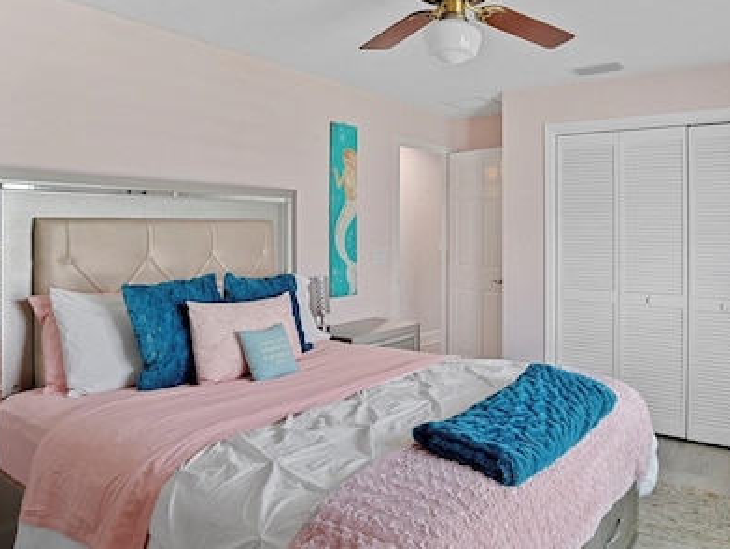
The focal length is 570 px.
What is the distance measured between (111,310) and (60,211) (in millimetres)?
526

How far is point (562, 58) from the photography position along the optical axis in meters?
3.37

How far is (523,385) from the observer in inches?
79.8

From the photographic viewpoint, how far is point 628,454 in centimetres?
202

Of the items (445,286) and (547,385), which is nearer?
(547,385)

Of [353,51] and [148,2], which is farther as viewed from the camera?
[353,51]

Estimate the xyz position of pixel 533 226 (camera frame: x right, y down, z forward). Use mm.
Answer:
(1283, -364, 4208)

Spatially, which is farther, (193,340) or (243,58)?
(243,58)

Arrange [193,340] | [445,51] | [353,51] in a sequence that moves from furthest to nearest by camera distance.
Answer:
1. [353,51]
2. [193,340]
3. [445,51]

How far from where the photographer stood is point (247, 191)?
3519 mm

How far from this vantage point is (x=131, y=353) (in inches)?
103

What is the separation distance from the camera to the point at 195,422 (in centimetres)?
201

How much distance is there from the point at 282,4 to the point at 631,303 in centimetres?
289

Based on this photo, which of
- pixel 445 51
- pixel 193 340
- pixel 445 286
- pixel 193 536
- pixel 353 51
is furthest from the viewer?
pixel 445 286

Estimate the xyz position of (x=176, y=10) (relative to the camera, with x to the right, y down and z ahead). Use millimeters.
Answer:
(-888, -1277, 2866)

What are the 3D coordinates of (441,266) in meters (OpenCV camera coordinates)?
(0.75, -0.09, 5.40)

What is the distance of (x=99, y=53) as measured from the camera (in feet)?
9.62

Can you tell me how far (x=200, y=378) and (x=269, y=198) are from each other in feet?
4.65

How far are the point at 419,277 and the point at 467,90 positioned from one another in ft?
6.87

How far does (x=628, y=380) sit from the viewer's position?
3.84 metres

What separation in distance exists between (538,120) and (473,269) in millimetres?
1545

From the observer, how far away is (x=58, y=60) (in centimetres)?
280

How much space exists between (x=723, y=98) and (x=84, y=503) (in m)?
3.87
